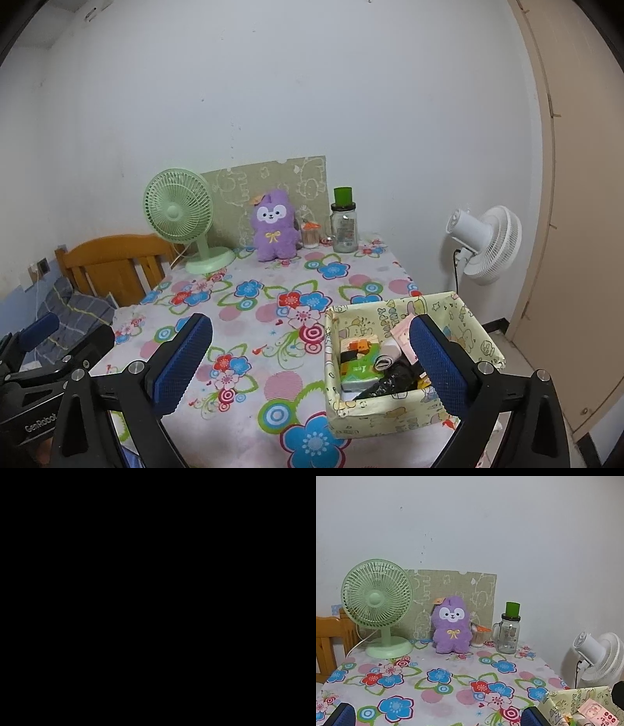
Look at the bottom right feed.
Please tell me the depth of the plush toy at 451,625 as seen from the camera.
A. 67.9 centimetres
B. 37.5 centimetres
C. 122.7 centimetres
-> A.
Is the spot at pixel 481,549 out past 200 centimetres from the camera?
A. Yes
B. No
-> B.
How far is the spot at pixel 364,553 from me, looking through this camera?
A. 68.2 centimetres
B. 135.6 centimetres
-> A.
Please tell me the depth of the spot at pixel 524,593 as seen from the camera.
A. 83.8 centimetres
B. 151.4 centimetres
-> A.
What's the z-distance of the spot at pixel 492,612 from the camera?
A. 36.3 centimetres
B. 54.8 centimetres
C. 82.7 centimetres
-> C.
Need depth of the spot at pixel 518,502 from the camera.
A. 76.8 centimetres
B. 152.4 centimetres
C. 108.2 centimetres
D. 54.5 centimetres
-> A.
